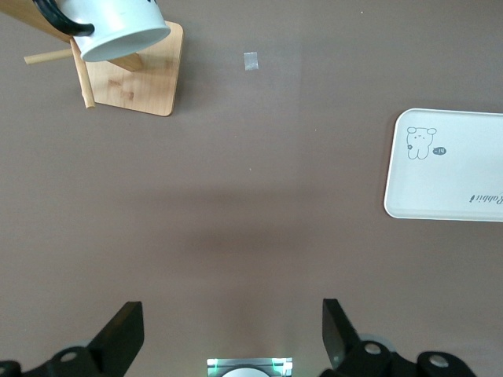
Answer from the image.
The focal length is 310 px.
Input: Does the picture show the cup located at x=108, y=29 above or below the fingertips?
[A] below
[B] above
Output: [B] above
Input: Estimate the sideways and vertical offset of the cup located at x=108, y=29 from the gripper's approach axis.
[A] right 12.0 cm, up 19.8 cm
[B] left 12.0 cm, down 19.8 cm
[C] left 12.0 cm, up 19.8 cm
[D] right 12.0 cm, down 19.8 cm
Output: [C] left 12.0 cm, up 19.8 cm
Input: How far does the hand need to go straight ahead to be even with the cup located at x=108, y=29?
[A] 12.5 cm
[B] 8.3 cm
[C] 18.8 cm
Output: [A] 12.5 cm
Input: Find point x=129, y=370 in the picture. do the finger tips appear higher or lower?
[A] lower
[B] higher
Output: [B] higher
